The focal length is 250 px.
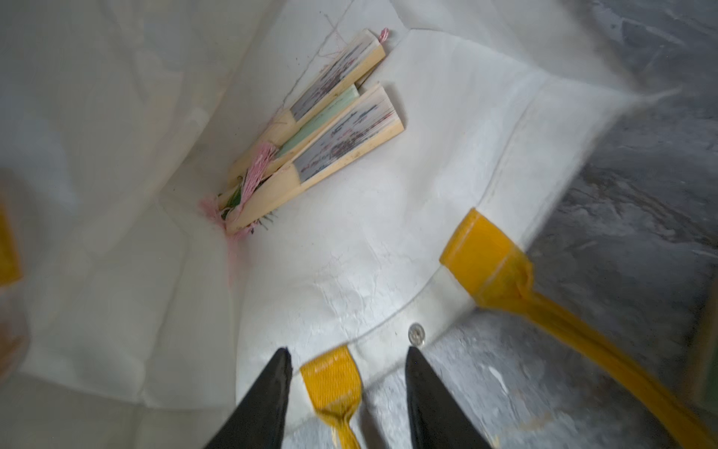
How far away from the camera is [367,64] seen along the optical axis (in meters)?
0.235

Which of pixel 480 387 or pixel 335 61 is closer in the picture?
pixel 480 387

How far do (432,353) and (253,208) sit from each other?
21.9 cm

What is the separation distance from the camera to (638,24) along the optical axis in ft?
0.558

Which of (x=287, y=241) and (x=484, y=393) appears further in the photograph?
(x=287, y=241)

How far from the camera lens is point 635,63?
165 mm

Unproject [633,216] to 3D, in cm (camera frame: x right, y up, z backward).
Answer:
(17.0, 0.2, -15.0)

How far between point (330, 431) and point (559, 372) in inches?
6.49

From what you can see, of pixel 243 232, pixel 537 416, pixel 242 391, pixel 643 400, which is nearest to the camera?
pixel 643 400

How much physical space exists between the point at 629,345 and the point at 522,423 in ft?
0.234

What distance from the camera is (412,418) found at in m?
0.087

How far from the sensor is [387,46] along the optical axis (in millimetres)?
241

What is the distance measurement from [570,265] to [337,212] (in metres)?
0.172

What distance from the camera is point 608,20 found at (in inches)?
6.95

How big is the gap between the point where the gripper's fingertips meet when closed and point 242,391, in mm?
185

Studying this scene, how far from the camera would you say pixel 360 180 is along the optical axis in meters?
0.227

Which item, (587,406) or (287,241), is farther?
(287,241)

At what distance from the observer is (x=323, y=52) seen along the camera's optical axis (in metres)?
0.249

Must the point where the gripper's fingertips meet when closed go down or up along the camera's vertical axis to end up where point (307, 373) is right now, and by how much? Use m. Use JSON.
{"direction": "down", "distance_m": 0.056}

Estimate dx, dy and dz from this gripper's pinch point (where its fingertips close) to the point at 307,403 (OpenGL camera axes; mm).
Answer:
(-32, -73, -87)

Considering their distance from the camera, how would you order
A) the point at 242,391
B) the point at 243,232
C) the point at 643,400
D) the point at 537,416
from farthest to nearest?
the point at 243,232 > the point at 242,391 > the point at 537,416 > the point at 643,400

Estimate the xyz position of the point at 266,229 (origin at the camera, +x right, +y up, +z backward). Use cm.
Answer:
(-9.3, -0.9, -28.1)

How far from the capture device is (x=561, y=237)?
16.3 centimetres

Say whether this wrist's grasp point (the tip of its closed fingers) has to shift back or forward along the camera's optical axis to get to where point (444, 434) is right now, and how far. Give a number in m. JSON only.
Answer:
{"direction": "back", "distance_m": 0.036}

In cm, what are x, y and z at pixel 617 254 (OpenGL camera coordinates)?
(15.9, -1.9, -14.9)

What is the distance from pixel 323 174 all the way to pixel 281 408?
185 millimetres

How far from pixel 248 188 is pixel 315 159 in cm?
8.9
